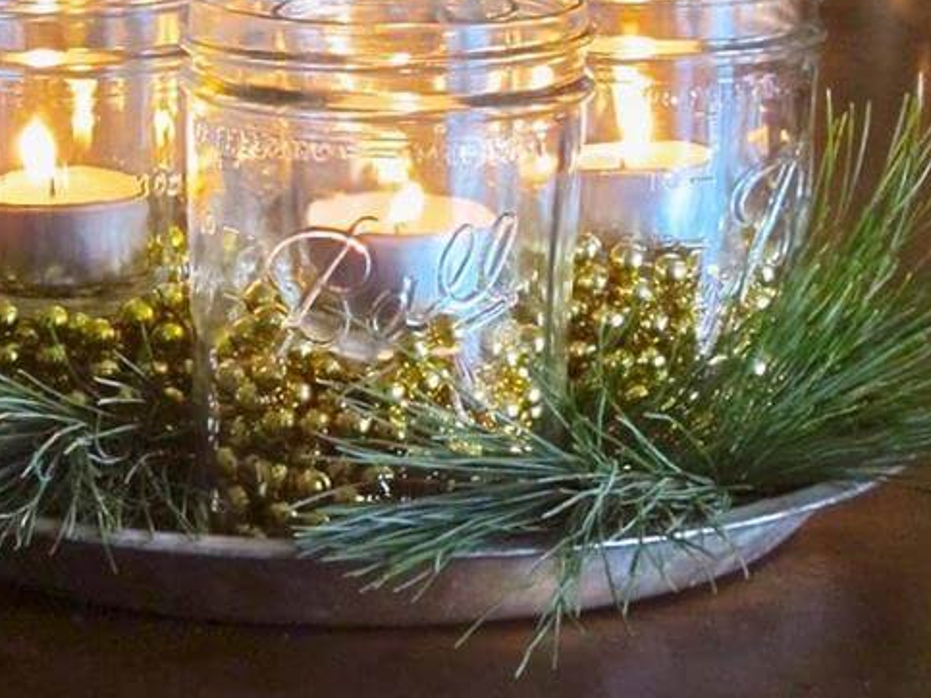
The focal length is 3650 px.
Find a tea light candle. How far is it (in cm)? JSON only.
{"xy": [403, 241], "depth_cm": 79.1}
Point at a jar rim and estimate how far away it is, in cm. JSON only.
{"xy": [384, 20], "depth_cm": 80.6}
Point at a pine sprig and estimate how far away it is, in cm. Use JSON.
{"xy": [727, 405], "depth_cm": 80.1}
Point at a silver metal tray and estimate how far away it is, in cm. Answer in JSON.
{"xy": [344, 598], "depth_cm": 78.3}
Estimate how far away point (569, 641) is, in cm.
78.4
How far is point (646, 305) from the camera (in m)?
0.839
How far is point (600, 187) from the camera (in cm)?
86.9
